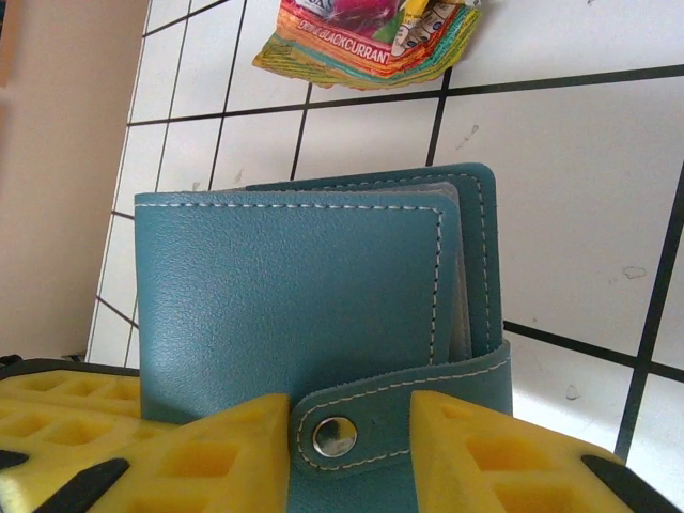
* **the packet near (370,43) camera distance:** 0.194 m
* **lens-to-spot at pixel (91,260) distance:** 0.536 m
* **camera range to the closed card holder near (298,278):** 0.086 m
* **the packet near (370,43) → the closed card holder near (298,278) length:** 0.151 m
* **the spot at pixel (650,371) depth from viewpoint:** 0.139 m
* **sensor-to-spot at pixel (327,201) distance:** 0.083 m
